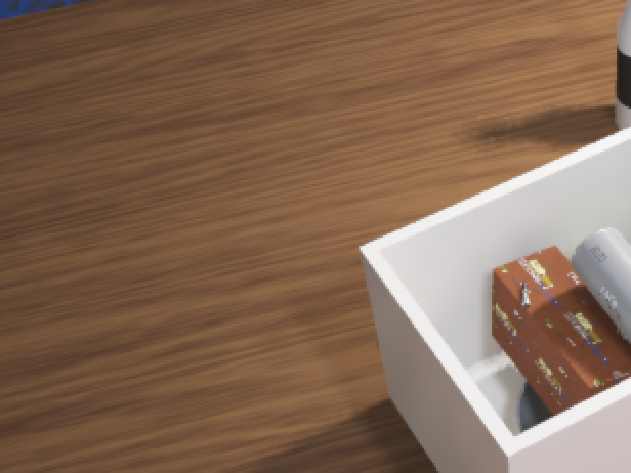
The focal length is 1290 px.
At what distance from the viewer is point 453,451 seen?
3.715 ft

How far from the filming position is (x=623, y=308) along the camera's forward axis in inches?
42.68

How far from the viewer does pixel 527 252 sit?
1.229 metres

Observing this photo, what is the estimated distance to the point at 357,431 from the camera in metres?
1.279

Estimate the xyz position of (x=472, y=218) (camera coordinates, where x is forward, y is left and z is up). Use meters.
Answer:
(1.164, -0.141, 0.017)

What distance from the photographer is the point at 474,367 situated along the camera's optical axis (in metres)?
1.304

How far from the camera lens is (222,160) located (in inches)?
62.56

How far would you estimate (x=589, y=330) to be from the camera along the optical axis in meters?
1.130

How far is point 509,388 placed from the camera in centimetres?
127.9
